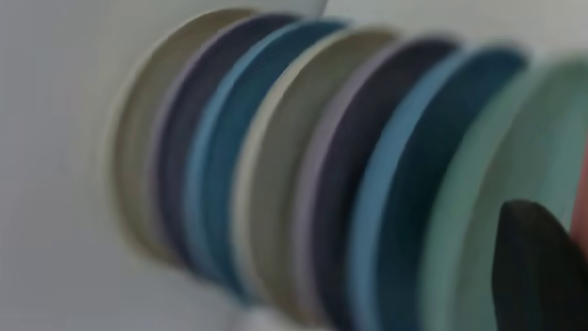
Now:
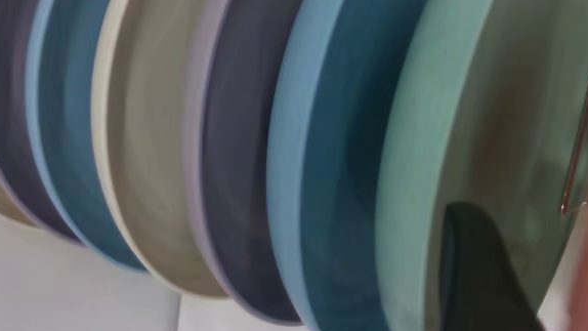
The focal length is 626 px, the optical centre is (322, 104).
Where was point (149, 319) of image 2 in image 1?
out of view
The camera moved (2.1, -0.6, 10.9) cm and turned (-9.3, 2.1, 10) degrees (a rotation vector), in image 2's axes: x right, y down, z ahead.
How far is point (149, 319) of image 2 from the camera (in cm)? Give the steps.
In image 1: out of view, so can't triangulate
Depth ≈ 45.4 cm
